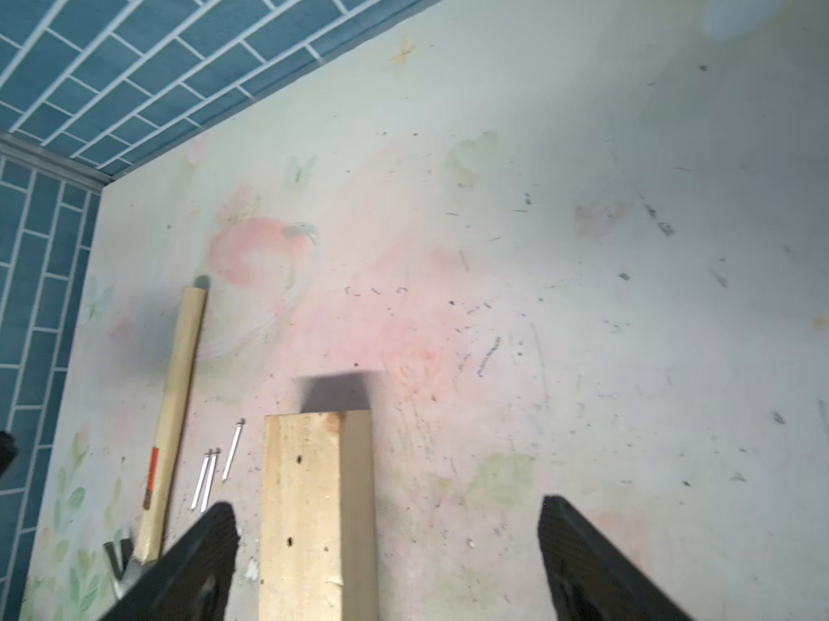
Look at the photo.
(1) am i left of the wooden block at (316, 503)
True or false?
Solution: False
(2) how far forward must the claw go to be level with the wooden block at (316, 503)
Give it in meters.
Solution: 0.11 m
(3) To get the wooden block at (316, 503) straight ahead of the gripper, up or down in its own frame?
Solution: Down
